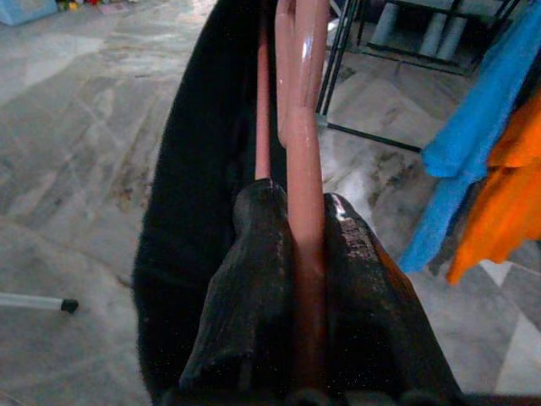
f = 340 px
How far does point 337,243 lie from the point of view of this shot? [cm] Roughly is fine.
That's 7 centimetres.
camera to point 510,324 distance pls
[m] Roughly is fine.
0.82 metres or so.
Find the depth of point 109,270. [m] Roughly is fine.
About 0.84 metres from the camera.
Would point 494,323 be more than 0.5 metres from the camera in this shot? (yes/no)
yes
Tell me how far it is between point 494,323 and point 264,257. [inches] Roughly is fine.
Roughly 38 inches in a straight line.
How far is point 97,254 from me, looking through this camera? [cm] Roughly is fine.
Estimated at 87 centimetres.
